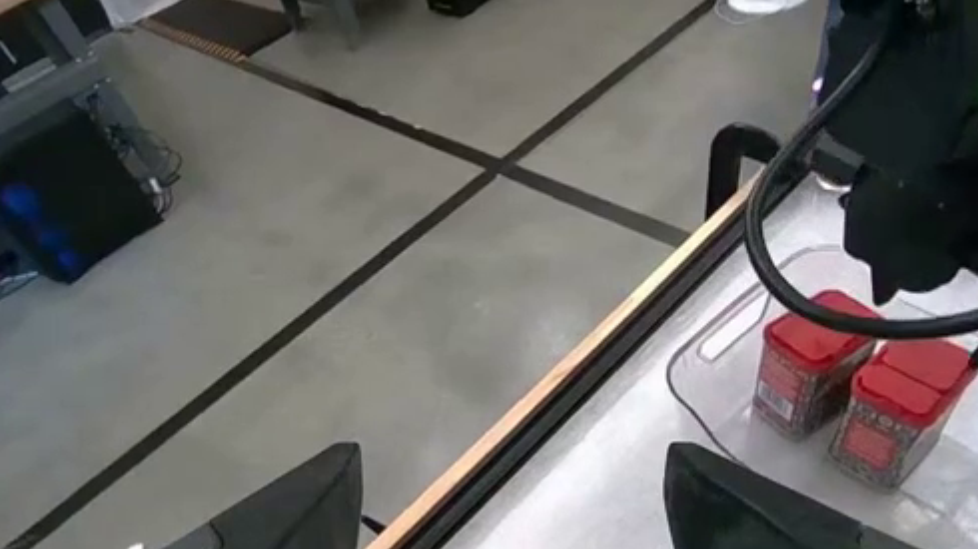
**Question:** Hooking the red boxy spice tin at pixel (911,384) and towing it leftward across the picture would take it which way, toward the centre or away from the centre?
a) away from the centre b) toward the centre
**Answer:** b

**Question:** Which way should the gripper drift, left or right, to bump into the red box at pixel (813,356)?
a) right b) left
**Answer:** a

